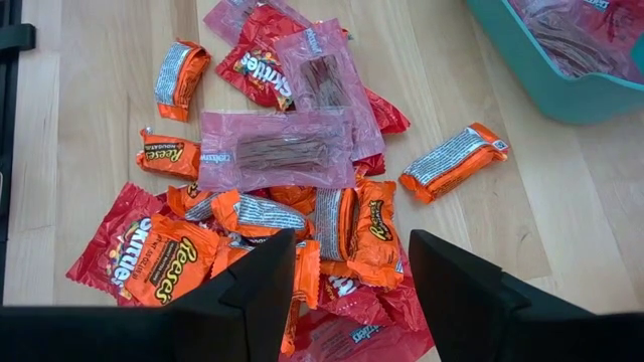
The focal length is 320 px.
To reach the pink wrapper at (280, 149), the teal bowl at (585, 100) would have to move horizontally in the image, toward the left.
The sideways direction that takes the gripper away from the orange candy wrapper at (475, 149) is left.
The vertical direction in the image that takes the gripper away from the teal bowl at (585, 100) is down.
